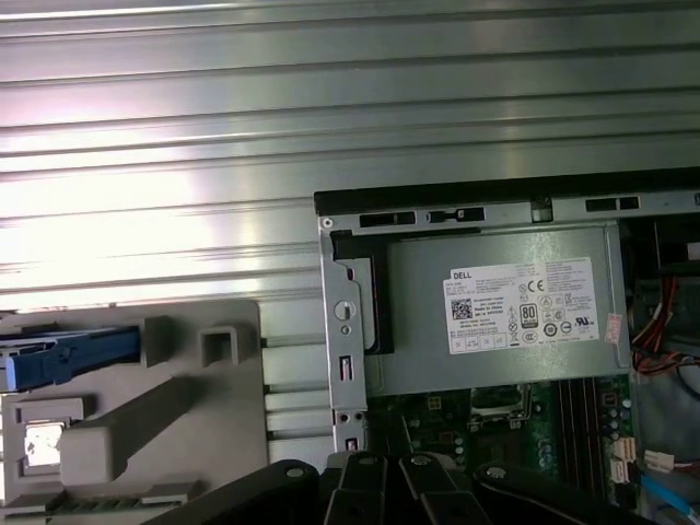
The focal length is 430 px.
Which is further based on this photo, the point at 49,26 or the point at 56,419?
the point at 49,26

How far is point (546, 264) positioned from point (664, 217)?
0.215 feet

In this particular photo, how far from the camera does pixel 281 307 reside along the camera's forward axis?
14.70 inches

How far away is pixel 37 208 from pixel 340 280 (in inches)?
12.68

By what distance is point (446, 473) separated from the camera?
0.352 ft

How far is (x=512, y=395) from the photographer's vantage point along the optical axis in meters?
0.350

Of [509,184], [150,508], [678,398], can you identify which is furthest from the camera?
[678,398]

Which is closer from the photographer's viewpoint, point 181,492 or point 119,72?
point 181,492

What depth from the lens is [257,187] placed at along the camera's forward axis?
1.237 ft

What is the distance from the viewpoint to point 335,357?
20.0cm

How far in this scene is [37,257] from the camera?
0.370 m

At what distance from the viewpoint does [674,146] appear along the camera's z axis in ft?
1.278

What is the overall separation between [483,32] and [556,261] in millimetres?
270

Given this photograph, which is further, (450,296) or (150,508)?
(150,508)

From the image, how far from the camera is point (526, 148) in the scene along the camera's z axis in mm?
385

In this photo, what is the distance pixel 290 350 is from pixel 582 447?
256 mm

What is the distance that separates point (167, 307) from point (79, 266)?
86 millimetres

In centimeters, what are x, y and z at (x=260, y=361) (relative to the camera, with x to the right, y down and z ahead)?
(-7.6, 7.9, 36.7)

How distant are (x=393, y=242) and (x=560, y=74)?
291mm

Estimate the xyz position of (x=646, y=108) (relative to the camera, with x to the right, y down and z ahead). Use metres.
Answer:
(0.271, -0.145, 0.390)

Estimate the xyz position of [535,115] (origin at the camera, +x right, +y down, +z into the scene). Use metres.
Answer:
(0.167, -0.138, 0.386)

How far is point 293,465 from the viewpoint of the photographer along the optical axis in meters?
0.105

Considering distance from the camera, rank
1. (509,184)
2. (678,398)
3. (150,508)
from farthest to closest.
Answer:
(678,398)
(150,508)
(509,184)
